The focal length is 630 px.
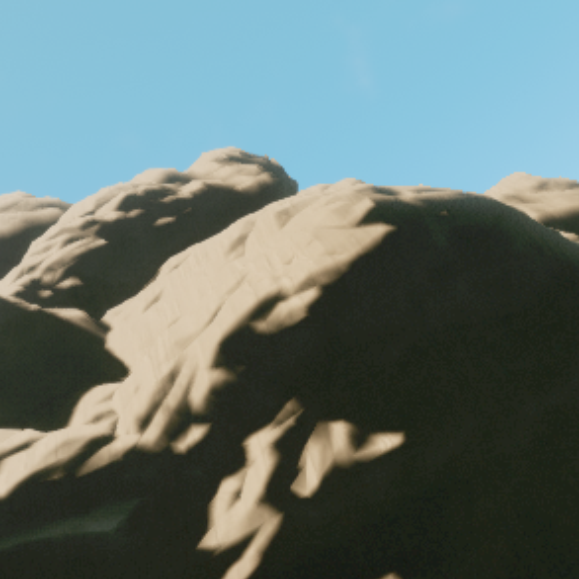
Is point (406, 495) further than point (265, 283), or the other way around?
point (265, 283)

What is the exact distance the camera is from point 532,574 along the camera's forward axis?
101ft

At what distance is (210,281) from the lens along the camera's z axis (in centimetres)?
4541

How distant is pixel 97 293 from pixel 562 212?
176 ft

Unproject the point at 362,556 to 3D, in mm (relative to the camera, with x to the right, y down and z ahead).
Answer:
(3563, 12405, 31428)

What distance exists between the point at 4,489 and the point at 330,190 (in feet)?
90.7

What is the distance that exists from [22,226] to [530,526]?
204 feet

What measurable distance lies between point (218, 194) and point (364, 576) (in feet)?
144

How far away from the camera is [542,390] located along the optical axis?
125ft

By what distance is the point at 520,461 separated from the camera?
113 feet

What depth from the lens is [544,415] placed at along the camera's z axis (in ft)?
124

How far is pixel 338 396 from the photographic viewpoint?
34.7m

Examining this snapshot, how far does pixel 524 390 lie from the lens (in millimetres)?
37673

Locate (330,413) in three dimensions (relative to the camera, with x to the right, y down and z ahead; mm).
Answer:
(2269, 6319, 33978)

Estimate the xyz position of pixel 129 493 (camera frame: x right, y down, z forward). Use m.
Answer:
(-8.29, 10.44, 35.05)

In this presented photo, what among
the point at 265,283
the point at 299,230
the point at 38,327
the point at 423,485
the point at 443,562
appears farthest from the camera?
the point at 38,327

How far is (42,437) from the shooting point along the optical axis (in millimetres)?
38240

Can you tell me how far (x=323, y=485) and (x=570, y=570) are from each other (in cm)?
1212

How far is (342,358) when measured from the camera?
35.6 m

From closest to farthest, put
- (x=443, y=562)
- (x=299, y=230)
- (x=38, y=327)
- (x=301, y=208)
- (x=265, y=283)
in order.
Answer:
(x=443, y=562), (x=265, y=283), (x=299, y=230), (x=301, y=208), (x=38, y=327)

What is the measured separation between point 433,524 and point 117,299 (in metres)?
33.9

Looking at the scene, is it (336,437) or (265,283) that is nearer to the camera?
(336,437)

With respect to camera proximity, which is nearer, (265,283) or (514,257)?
(265,283)
